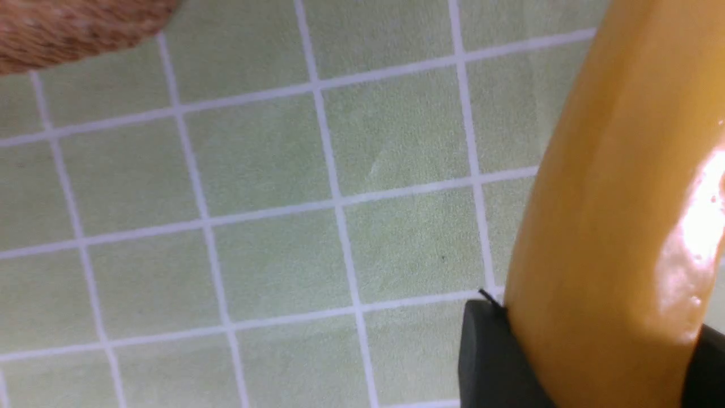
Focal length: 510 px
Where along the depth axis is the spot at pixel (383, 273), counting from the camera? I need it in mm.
The spot at pixel (383, 273) sits about 180 mm away.
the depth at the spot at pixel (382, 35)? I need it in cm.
16.7 cm from the camera.
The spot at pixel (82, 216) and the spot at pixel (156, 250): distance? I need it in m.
It comes to 0.028 m.
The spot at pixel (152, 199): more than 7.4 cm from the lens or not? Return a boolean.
True
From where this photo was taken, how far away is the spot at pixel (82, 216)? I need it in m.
Its depth is about 0.180 m.
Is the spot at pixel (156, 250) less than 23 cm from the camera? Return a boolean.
True
